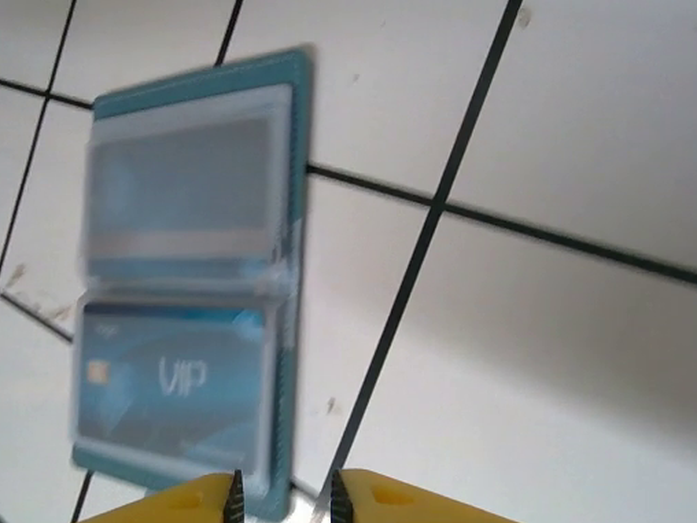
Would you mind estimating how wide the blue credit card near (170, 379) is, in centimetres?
5.5 cm
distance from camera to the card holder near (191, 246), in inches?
8.0 in
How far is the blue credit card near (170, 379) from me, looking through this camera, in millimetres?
194 mm
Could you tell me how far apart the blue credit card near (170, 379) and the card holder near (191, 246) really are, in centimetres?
5.0 cm
